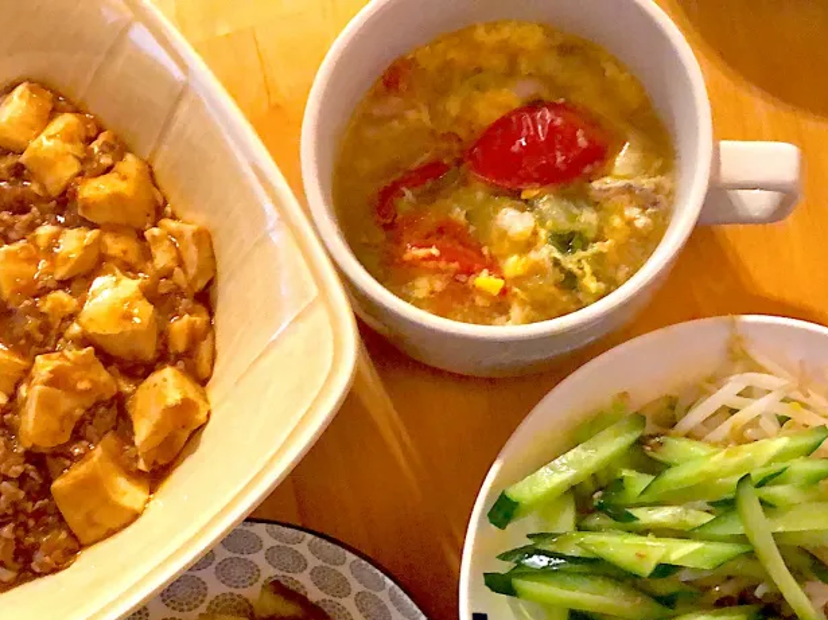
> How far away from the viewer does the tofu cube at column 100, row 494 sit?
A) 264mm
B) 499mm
B
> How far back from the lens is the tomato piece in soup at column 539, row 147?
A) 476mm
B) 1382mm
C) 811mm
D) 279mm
A
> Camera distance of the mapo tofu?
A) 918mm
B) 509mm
B
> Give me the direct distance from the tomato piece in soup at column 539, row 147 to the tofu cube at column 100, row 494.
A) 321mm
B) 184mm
B
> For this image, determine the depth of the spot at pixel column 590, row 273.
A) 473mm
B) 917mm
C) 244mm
A
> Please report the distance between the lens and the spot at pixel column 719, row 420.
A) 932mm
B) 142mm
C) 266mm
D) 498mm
D
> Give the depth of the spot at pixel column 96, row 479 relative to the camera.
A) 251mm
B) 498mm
B
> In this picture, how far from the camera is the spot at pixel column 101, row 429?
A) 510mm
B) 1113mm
A
